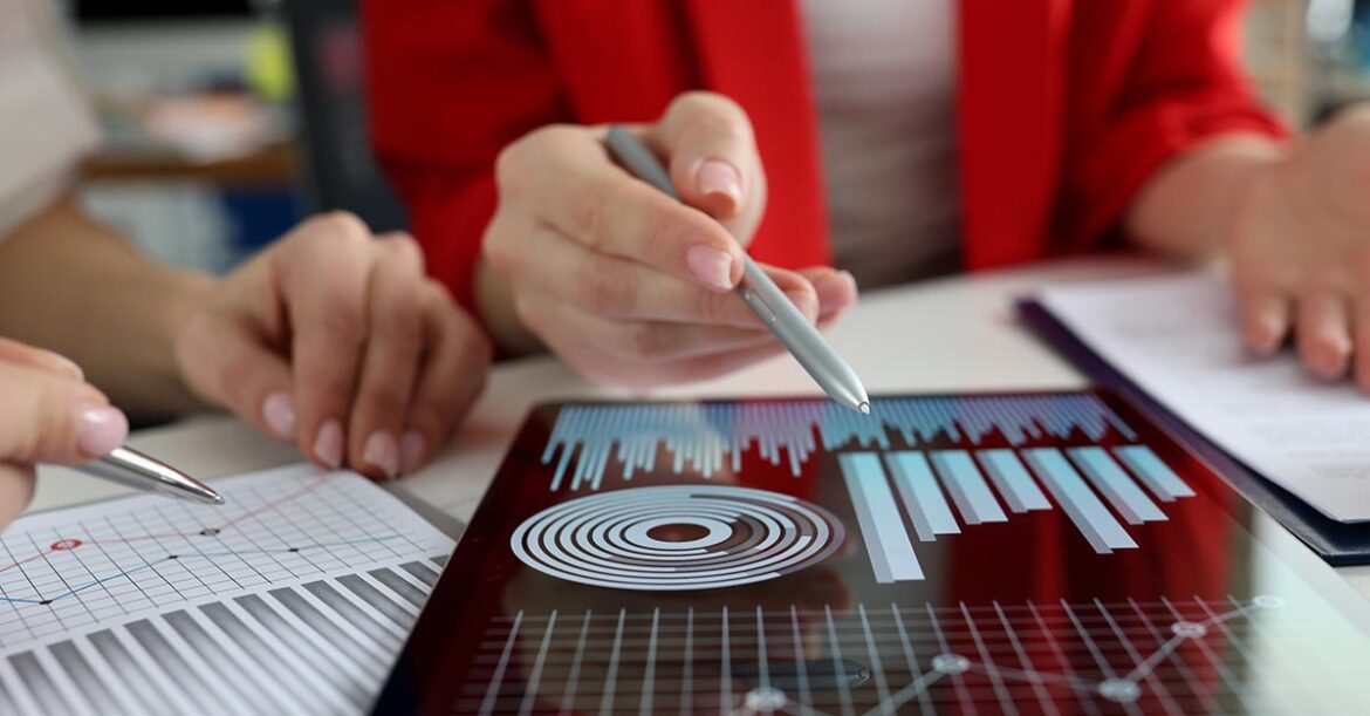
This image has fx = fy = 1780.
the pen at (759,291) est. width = 0.9 cm
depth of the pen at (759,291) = 51.8 cm
